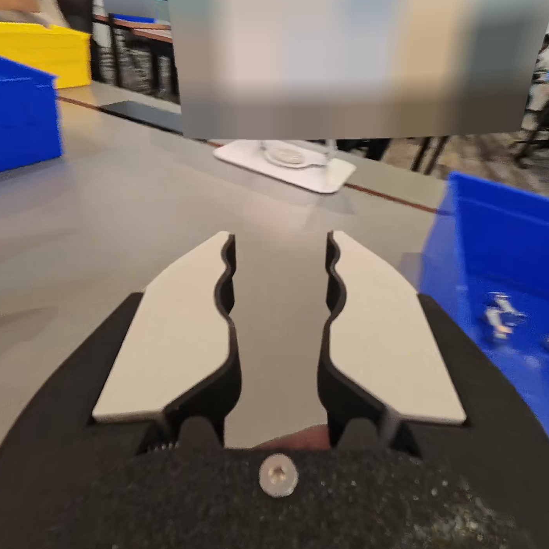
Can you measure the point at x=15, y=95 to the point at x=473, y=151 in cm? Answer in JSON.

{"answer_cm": 454.1}

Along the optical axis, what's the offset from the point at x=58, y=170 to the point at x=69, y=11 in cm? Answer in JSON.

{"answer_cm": 83.9}

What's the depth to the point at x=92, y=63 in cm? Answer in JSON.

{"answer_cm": 131.7}

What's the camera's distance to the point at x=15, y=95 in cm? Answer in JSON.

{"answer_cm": 35.2}

